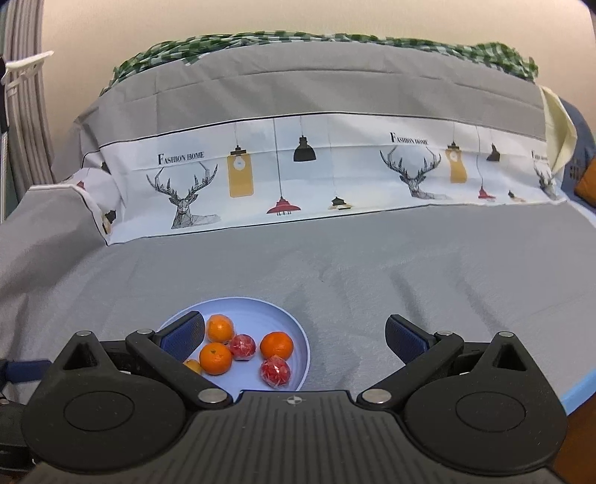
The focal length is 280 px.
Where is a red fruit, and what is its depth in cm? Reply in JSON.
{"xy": [243, 347], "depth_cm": 30.4}
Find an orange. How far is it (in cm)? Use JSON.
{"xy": [214, 357], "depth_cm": 28.6}
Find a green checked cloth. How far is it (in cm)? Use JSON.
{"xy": [493, 54], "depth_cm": 64.4}
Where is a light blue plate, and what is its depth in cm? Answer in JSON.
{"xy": [255, 318], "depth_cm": 36.7}
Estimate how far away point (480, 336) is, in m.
0.301
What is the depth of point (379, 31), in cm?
68.6
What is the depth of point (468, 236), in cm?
52.6
